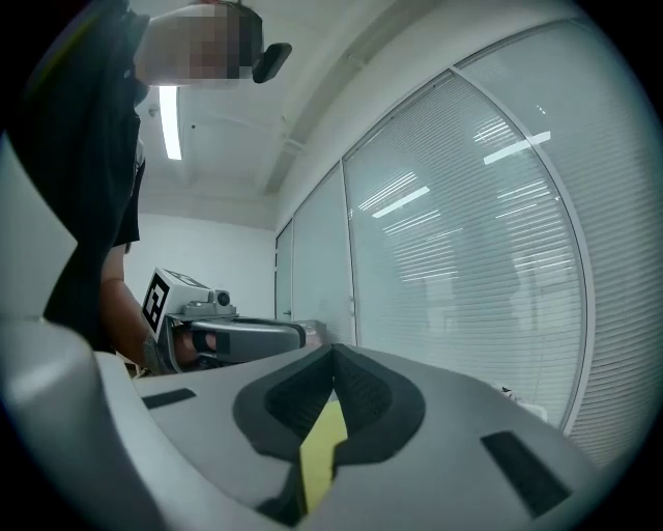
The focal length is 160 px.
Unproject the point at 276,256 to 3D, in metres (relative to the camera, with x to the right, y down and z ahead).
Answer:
(-1.001, -0.138, 2.703)

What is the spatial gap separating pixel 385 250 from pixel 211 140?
3.078 metres

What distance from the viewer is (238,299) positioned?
230.2 cm

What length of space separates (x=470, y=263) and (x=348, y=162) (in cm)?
117.4

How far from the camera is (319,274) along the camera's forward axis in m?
1.373

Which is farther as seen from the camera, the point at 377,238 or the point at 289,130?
the point at 289,130

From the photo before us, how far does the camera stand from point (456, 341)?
1.620 ft

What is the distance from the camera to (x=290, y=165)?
2506 mm

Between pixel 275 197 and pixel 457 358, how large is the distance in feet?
11.530

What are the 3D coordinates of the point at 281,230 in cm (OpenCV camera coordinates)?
(-83.7, -55.3, 247.6)

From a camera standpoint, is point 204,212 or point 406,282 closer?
point 406,282

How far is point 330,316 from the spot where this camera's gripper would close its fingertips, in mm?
1124

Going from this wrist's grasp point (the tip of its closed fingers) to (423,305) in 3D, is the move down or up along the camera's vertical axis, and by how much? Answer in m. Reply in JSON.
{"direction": "down", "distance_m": 0.132}

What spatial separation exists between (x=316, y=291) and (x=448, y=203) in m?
1.160

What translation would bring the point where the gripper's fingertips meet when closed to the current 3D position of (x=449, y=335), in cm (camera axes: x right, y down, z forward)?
(48.6, 23.9, 41.6)

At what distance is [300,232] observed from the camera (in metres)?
1.794

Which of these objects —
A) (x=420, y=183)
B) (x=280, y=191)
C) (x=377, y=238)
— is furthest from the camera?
(x=280, y=191)

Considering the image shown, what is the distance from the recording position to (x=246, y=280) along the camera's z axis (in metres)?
2.420

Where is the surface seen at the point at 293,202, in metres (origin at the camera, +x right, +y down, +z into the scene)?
(-0.547, -0.877, 2.110)

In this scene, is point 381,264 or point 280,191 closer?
point 381,264

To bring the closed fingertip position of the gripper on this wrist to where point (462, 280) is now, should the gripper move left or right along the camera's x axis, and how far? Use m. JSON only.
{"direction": "right", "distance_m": 0.518}

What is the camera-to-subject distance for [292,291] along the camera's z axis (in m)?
1.848

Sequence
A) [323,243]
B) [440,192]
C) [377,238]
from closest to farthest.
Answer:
1. [440,192]
2. [377,238]
3. [323,243]

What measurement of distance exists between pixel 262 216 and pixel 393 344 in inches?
116.41

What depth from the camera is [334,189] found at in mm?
1298

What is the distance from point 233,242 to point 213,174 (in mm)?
1479

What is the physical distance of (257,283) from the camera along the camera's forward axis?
2493mm
